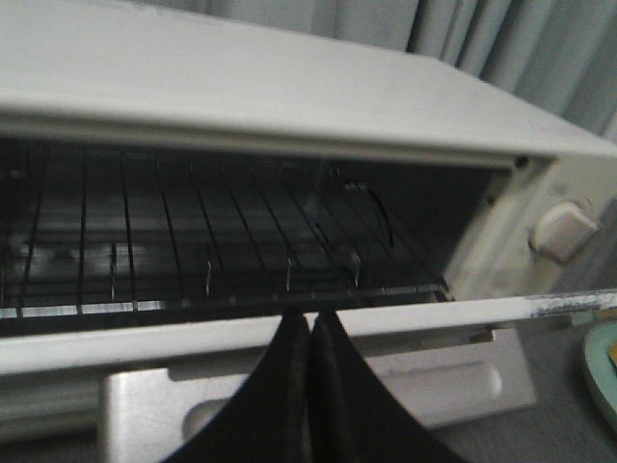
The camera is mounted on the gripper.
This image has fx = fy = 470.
[request] How far from the camera would you say the point at <462, 24> is? (in meters) Leave out the unit.
[reply] 0.540
[request] How far from the camera would you say the point at <523, 255> is? (in meters) Leave out the unit.
[reply] 0.287
[request] How far from the camera would you say the point at <500, 59> is? (in meters) Leave out the unit.
[reply] 0.603
[request] How far from the camera would you say the point at <609, 414> is? (in meters) Leave out the unit.
[reply] 0.345
[request] How far from the camera would you say the point at <547, 110> is? (in meters) Leave out the unit.
[reply] 0.683
[request] How far from the camera would you say the point at <324, 348> is? (in meters) Leave out the unit.
[reply] 0.092
[request] Depth reading at the point at <436, 244>? (in meters) Leave out the unit.
[reply] 0.334
